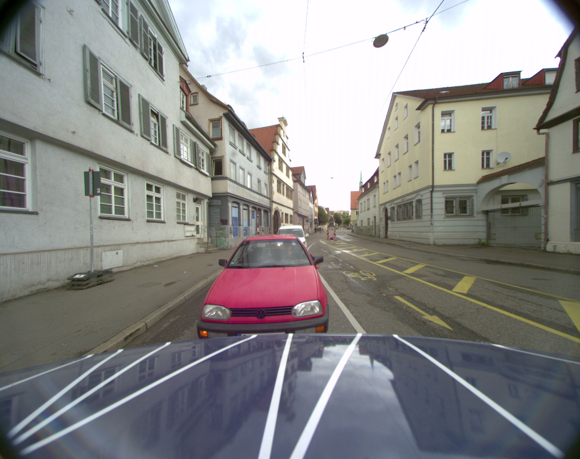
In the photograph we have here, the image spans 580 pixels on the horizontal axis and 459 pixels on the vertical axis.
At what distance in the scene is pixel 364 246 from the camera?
17.7 m

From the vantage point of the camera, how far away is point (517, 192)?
48.6ft

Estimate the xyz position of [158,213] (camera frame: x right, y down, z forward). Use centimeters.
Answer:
(-583, -81, 897)

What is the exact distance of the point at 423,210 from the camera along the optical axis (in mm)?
16546

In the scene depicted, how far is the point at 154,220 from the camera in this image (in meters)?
8.77

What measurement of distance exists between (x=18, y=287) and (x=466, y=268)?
13019 mm

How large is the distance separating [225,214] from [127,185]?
7027 mm

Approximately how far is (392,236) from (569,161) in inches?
550

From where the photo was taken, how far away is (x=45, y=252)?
4773 mm

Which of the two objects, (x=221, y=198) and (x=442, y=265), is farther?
(x=221, y=198)

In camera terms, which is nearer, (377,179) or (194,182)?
(194,182)

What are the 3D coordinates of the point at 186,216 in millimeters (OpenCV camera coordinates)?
(-5770, -858, 11223)

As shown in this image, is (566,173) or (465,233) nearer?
(566,173)

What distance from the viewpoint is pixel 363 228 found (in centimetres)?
3803

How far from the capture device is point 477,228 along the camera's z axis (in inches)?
595

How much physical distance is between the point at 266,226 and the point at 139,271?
16.3m

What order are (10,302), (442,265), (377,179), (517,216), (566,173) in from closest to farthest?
1. (10,302)
2. (442,265)
3. (566,173)
4. (517,216)
5. (377,179)

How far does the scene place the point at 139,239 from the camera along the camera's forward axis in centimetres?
771

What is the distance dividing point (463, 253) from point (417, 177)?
815 cm

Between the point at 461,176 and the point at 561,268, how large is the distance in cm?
977

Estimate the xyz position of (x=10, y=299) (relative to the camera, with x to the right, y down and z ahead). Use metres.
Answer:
(-5.65, 1.37, 4.10)

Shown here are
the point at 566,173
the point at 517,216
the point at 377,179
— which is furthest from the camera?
the point at 377,179

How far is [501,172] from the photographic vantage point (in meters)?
14.7
